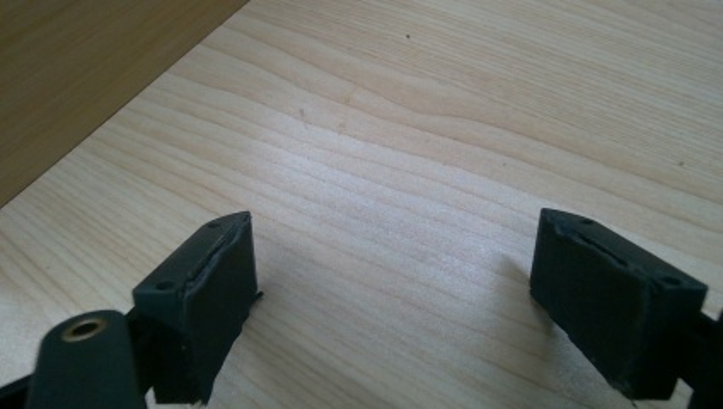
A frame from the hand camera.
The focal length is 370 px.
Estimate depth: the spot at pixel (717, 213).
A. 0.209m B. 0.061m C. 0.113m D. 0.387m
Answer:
C
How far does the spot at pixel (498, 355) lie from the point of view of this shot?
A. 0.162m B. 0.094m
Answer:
B
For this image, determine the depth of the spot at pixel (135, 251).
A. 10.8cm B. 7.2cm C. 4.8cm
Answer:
A
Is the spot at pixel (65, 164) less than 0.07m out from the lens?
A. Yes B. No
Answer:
B
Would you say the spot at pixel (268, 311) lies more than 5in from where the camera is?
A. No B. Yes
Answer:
A
